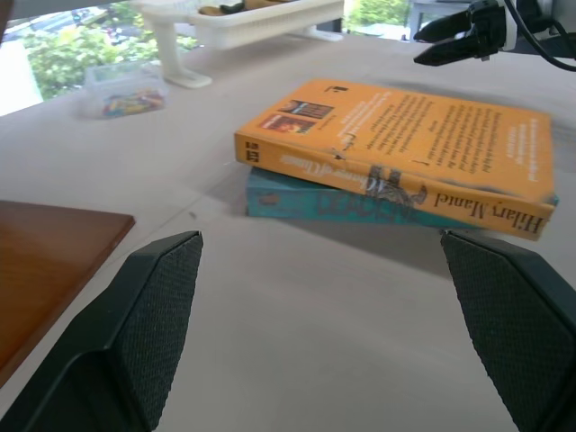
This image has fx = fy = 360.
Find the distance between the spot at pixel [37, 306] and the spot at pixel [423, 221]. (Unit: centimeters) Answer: About 27.5 cm
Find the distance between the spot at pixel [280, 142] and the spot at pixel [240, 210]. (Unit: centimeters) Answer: About 7.2 cm
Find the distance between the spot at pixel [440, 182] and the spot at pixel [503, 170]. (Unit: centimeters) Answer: About 4.9 cm
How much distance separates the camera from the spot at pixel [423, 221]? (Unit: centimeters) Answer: About 27.6 cm
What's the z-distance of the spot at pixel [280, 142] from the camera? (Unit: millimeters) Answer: About 272 mm
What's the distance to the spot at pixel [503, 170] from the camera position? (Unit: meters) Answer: About 0.235 m
